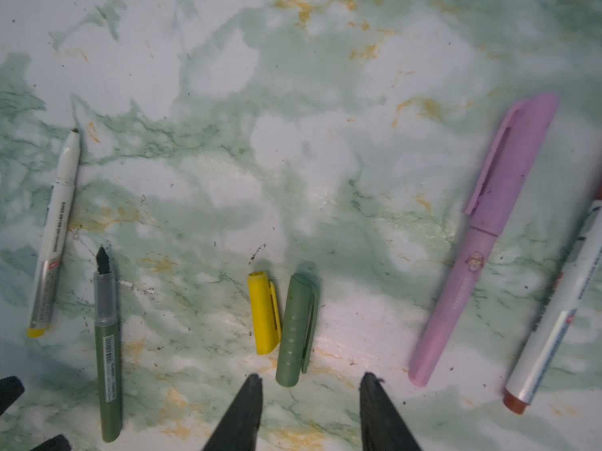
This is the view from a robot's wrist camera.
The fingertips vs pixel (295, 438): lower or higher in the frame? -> higher
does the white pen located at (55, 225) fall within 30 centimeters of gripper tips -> yes
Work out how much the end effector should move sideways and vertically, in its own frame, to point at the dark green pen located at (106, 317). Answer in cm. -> 12.2 left and 2.8 down
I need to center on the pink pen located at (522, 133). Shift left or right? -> right
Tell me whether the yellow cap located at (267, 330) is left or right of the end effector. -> left
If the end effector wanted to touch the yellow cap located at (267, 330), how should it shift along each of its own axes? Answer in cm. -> 2.1 left, 2.1 down and 4.6 forward
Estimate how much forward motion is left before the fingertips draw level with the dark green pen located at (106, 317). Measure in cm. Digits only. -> 6.4
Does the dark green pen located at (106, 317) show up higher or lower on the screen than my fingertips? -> higher
